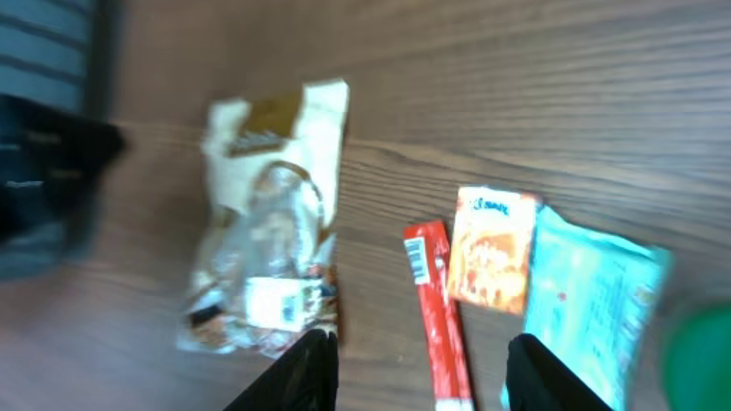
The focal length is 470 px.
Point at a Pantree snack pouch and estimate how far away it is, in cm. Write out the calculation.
Location: (494, 213)
Endpoints: (484, 305), (499, 190)
Size in pixels = sqrt((499 - 484)^2 + (305 - 190)^2) = 116 px
Physical size ≈ 8.1 cm
Distance from the camera = focal length * physical size / size in pixels = 470 * 8.1 / 116 = 32.8 cm
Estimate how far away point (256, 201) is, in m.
0.411
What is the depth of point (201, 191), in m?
0.469
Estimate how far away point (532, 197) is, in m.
0.297
